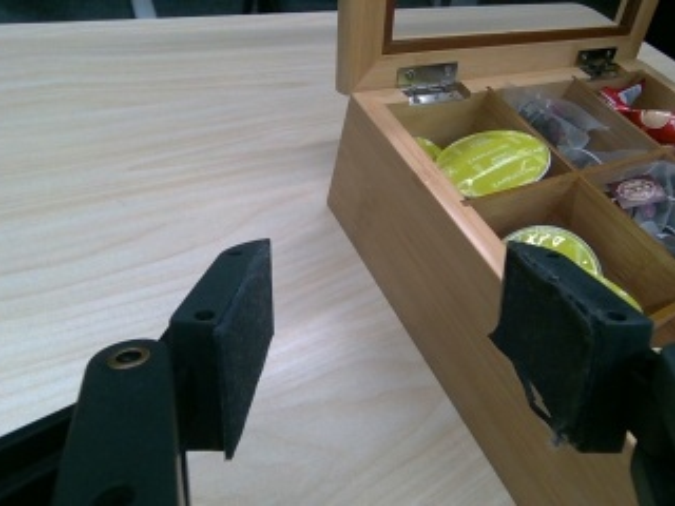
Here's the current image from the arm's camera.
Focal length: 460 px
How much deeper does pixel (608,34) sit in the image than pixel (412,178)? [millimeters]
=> 92
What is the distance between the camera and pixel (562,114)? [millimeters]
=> 257
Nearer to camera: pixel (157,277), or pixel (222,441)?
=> pixel (222,441)
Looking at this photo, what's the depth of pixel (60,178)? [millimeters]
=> 251
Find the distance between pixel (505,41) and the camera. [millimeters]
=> 247
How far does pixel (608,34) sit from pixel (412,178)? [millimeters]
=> 198
